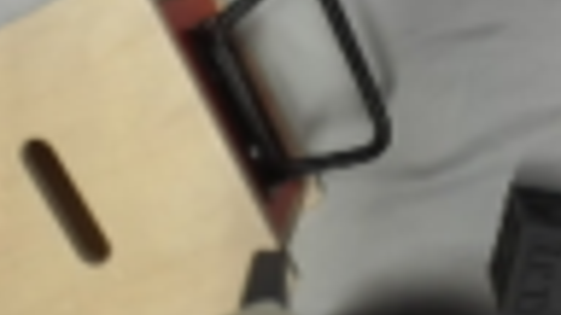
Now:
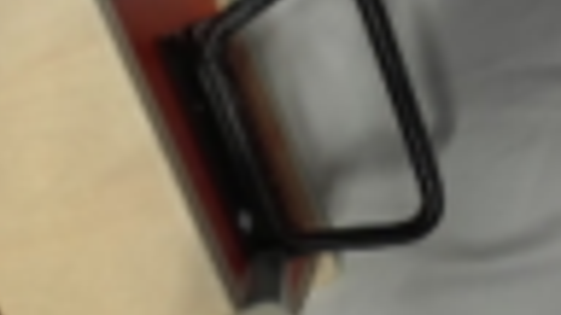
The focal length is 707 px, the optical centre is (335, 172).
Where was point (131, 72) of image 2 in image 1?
[177, 51]
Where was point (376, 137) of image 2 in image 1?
[340, 93]
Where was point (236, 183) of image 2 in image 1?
[246, 127]
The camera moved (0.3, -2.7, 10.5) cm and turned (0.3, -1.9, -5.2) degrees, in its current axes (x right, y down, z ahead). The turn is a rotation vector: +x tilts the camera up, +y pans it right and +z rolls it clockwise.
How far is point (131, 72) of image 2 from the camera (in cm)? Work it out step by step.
In image 1: (177, 51)
Lens distortion: small
Without the rotation = (177, 51) rotated by (-0.3, 1.9, 5.2) degrees = (213, 43)
Shift in x = 213 - 131 = 82 px
Pixels from centre = 213 - 335 = -122 px
Depth = (focal length × move right - pixels from centre × move ahead) / shift = (707 × 0.3 - (-122) × 10.5) / 82 = (212.1 - (-1281)) / 82 = 1493.1 / 82 = 18.2 cm
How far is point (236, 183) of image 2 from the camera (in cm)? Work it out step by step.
In image 1: (246, 127)
Lens distortion: small
Without the rotation = (246, 127) rotated by (-0.3, 1.9, 5.2) degrees = (274, 124)
Shift in y = 124 - 183 = -59 px
Pixels from centre = 124 - 172 = -48 px
Depth = (focal length × move down - pixels from centre × move ahead) / shift = (707 × (-2.7) - (-48) × 10.5) / (-59) = (-1908.9 - (-504)) / (-59) = -1404.9 / (-59) = 23.8 cm
